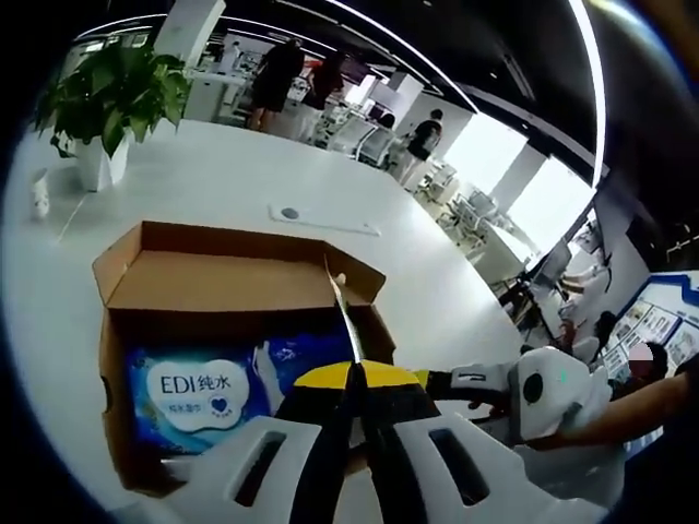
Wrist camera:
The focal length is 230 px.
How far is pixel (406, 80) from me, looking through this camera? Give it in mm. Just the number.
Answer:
4911
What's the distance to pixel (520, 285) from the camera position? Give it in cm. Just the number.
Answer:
76.2
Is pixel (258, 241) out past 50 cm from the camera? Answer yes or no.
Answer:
No.
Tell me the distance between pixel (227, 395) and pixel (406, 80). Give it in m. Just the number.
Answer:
7.170
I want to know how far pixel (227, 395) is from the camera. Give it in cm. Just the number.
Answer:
16.8
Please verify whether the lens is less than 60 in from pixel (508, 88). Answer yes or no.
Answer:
No.
